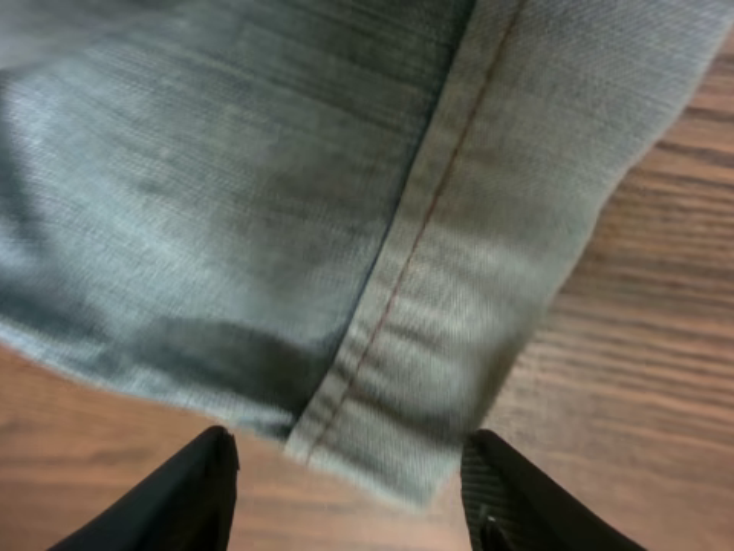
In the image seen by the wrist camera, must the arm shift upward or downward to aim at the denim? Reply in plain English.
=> Up, in the camera frame.
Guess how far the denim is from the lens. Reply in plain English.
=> That's 4.3 in.
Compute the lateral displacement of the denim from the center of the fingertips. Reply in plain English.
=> Around 0.9 in left.
